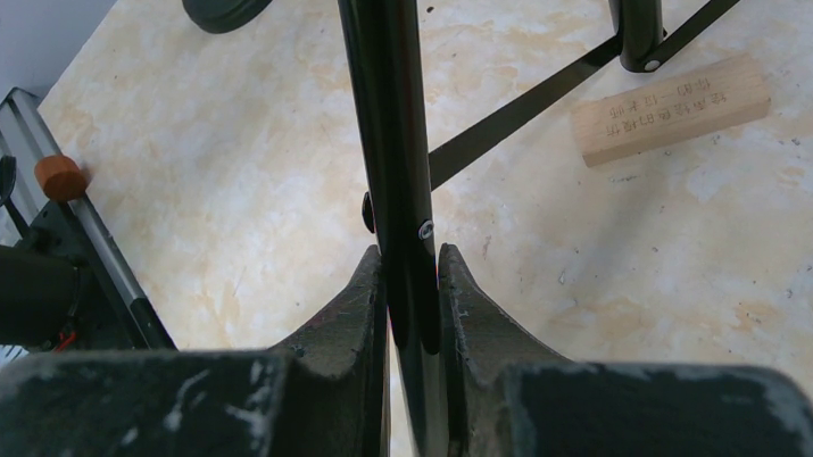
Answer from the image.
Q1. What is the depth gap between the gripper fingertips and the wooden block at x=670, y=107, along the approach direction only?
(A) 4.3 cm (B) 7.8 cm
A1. (B) 7.8 cm

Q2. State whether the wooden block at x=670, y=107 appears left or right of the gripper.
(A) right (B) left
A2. (A) right

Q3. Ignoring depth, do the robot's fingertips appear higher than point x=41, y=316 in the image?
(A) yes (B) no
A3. (A) yes

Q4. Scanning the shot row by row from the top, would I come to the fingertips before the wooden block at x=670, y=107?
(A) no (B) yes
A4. (A) no

